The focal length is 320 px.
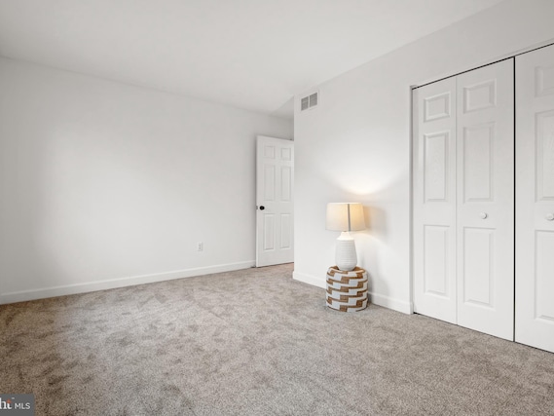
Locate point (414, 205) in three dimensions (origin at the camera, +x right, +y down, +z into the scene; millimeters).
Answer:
(1245, -26, 2871)

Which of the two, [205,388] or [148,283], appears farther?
[148,283]

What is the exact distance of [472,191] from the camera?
2485 millimetres

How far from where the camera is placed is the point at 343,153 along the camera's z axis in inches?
138

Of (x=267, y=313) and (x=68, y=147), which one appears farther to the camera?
(x=68, y=147)

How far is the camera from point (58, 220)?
3447 millimetres

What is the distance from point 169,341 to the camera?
2277 mm

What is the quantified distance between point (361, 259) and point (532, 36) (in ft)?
7.30

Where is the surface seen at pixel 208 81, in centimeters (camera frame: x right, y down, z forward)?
(-81, -151, 379)

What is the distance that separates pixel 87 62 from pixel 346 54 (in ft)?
8.67

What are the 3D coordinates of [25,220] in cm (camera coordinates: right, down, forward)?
(-259, 13, 328)

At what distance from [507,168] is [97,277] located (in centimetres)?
413

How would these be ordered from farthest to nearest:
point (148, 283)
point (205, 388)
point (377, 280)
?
1. point (148, 283)
2. point (377, 280)
3. point (205, 388)

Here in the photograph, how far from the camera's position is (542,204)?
2124 millimetres

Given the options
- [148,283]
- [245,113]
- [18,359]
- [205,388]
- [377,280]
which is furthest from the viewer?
[245,113]

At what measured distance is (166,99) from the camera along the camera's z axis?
4.12m

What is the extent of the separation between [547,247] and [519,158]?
63 centimetres

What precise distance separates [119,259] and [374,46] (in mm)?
3605

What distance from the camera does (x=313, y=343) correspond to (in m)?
2.24

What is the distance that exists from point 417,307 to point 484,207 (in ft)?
3.47

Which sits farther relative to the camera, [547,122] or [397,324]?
[397,324]

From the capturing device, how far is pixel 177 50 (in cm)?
303

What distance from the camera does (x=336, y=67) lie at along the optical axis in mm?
3380
